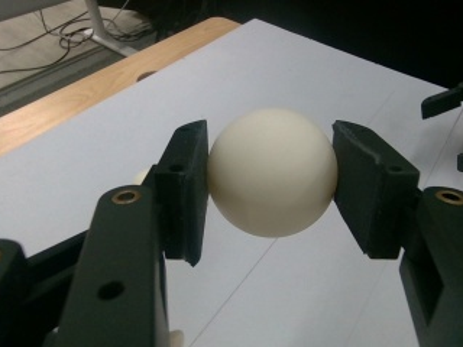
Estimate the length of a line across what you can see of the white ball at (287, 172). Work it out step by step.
Physical size ≈ 4.3 cm
Edges: (209, 172), (336, 172)
Apparent size = 336 − 209 = 127 px
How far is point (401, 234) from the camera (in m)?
0.08
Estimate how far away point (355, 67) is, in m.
0.51
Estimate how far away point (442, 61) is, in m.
1.00
